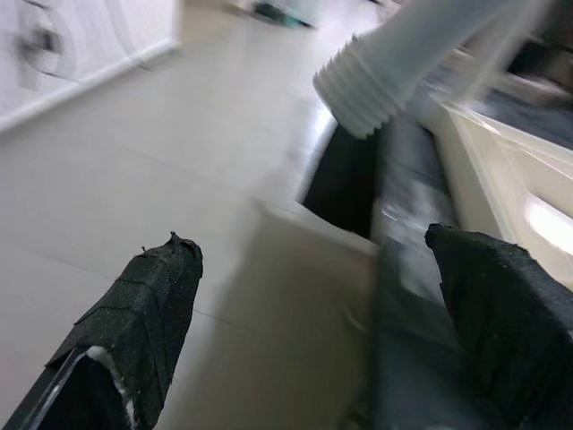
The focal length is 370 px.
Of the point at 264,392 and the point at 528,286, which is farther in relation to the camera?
the point at 264,392

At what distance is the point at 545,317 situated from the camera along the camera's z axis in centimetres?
6.3

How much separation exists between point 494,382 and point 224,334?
2.969 ft

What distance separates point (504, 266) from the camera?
0.073 m

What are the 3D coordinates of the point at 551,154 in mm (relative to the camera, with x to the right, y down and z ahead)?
(273, -65, 377)

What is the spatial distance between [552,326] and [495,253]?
1.9 cm

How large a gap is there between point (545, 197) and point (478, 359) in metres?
0.366

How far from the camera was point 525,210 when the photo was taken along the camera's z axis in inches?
12.47

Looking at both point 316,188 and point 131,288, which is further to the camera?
point 316,188

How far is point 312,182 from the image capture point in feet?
3.360

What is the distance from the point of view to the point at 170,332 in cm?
7.5

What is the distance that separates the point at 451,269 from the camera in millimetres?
91

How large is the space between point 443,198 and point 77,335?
0.342 meters

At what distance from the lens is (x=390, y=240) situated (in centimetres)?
29.5

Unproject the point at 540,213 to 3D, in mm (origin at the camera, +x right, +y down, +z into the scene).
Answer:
(228, -3, 330)

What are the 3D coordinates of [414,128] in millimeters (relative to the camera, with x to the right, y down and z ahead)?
(167, -118, 489)

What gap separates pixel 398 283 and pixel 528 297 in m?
0.193

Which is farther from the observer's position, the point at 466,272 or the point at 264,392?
the point at 264,392

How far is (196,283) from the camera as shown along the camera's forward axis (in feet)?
0.307

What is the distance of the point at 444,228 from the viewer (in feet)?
0.334

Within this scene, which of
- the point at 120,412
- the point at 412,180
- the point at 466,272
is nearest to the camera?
the point at 120,412

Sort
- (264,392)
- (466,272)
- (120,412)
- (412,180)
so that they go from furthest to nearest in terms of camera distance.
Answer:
1. (264,392)
2. (412,180)
3. (466,272)
4. (120,412)

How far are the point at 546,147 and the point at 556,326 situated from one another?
0.409 meters
